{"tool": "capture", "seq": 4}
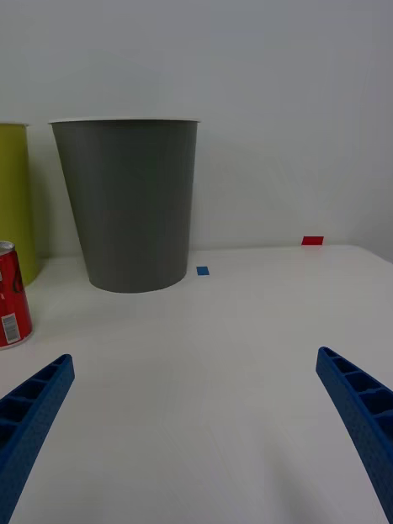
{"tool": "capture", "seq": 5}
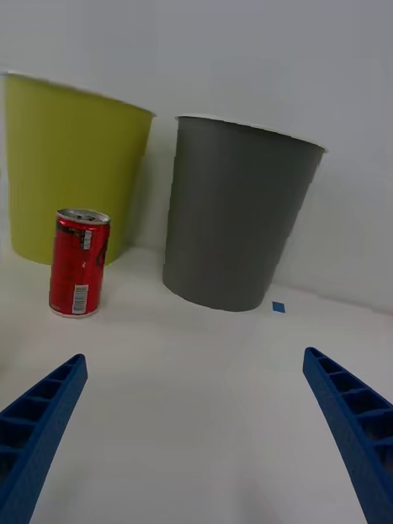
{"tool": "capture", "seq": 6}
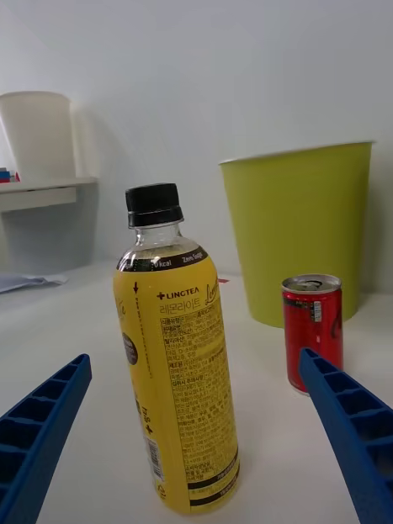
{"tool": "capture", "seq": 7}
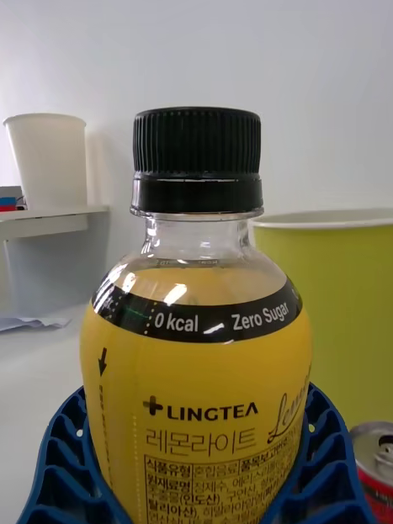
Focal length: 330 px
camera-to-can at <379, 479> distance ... 0.17m
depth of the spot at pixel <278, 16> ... 0.46m
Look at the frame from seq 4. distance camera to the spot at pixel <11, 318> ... 0.34m
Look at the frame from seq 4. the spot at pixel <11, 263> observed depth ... 0.33m
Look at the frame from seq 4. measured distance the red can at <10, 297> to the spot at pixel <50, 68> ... 0.37m
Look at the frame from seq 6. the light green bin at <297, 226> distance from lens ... 0.40m
